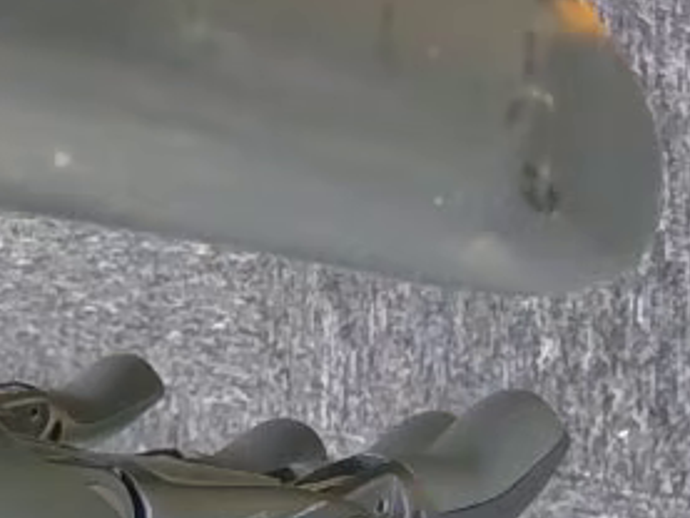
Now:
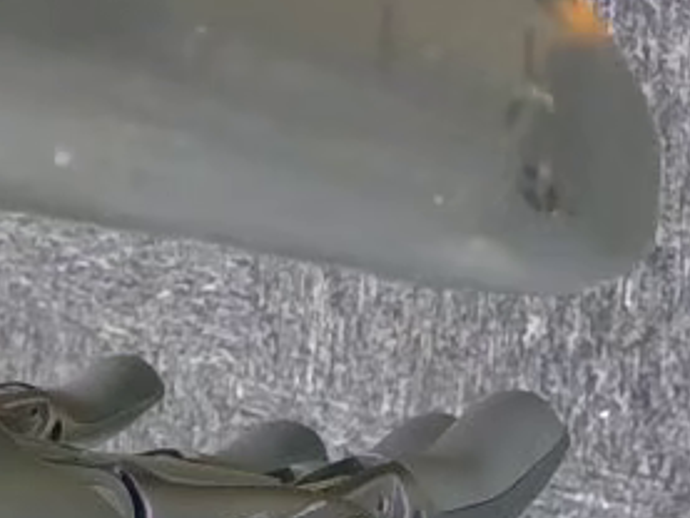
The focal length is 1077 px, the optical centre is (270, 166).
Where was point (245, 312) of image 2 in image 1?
[255, 349]
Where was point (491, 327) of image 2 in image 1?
[505, 351]
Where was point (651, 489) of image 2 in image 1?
[675, 507]
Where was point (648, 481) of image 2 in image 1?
[672, 500]
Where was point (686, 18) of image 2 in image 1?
[681, 32]
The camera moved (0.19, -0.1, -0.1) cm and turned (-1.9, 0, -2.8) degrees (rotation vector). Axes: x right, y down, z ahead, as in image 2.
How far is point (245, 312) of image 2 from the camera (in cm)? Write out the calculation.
Match in image 1: (255, 349)
Lens distortion: small
Without the rotation = (255, 349) rotated by (1.9, 0, 2.8) degrees = (247, 312)
Shift in x = 247 − 245 = 2 px, too small to triangulate
Estimated depth ≈ 74.3 cm
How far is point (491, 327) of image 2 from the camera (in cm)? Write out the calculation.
Match in image 1: (505, 351)
Lens distortion: small
Without the rotation = (505, 351) rotated by (1.9, 0, 2.8) degrees = (495, 326)
Shift in x = 495 − 491 = 4 px, too small to triangulate
Estimated depth ≈ 62.7 cm
